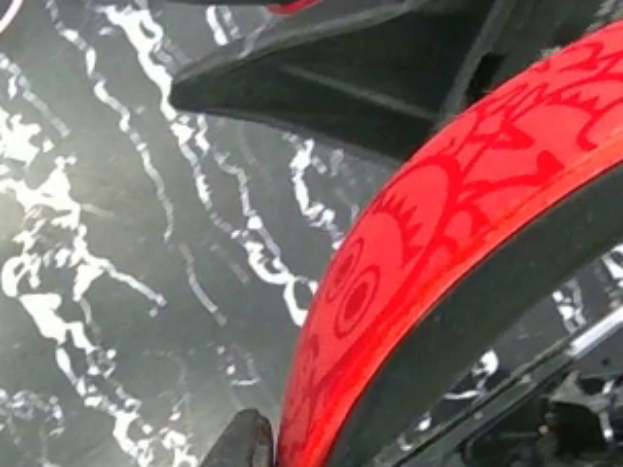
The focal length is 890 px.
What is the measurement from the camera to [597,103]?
96mm

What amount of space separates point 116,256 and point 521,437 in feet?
0.991

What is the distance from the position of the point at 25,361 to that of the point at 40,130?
5.13 inches

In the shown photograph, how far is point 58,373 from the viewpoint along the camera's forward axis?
48.0 cm

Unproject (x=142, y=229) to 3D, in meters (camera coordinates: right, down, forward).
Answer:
(-0.098, -0.001, 0.523)

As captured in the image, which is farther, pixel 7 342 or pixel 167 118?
pixel 167 118

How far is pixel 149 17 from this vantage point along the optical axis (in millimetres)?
557

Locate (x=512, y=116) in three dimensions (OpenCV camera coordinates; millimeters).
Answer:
(23, -13, 103)

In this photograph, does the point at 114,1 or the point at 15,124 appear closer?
the point at 15,124

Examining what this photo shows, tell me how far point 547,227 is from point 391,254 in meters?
0.019

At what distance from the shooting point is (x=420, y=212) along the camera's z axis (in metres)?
0.104

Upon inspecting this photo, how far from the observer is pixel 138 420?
0.495 metres

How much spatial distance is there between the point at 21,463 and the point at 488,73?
334mm

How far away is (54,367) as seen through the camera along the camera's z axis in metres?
0.480

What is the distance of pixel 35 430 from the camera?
467 millimetres

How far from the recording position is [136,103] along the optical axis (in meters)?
0.540

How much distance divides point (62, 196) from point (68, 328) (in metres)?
0.075

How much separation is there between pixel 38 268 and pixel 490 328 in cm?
42.3

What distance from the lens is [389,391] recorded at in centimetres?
10.3

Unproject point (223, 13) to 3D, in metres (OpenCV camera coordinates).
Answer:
(-0.056, -0.138, 0.583)
